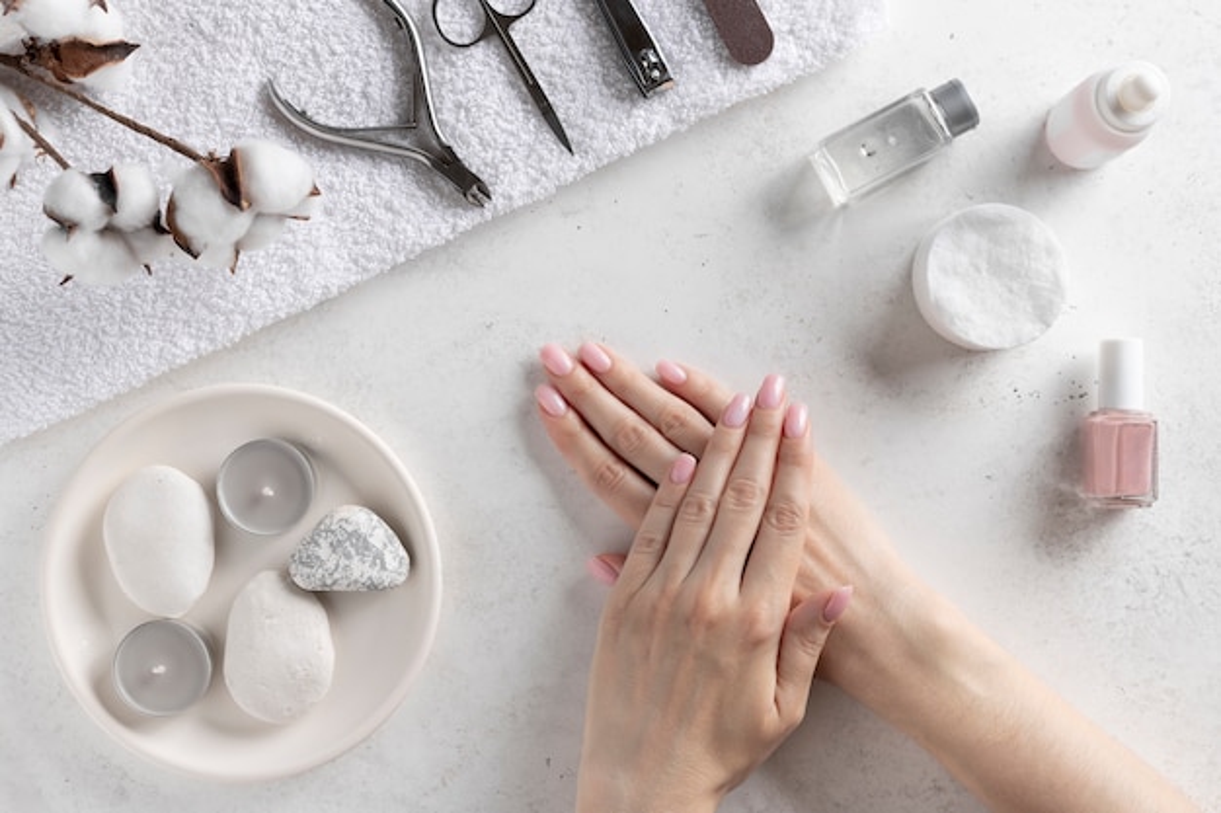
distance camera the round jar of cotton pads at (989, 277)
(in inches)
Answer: 27.2 inches or so.
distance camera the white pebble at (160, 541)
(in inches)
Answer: 27.5 inches or so.
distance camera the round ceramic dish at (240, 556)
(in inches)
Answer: 28.4 inches or so.
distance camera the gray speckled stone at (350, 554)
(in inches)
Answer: 27.5 inches or so.
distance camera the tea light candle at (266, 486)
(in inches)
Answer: 27.9 inches or so.
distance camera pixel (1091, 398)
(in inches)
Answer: 28.4 inches or so.
